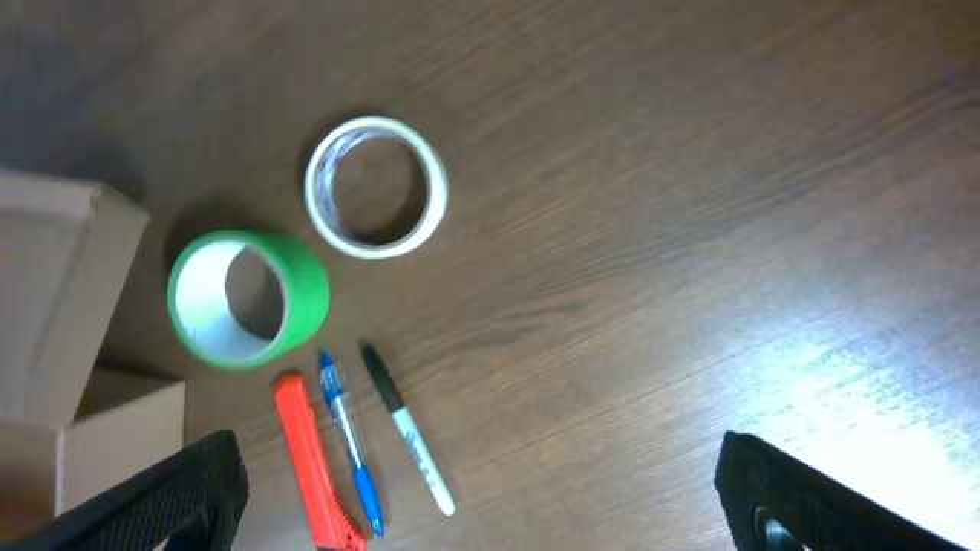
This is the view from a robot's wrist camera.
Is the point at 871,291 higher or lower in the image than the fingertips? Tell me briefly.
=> The point at 871,291 is higher in the image.
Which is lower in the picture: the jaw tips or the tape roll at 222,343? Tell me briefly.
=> In the picture, the jaw tips appear lower than the tape roll at 222,343.
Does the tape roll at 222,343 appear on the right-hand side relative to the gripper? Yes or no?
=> no
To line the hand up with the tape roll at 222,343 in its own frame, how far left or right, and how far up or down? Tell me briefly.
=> The gripper should go 18.3cm left and 11.5cm down.
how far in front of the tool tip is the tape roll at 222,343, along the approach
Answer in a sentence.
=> Only counting the approach direction, the tape roll at 222,343 is forward of the fingertip plane by 21.8cm.
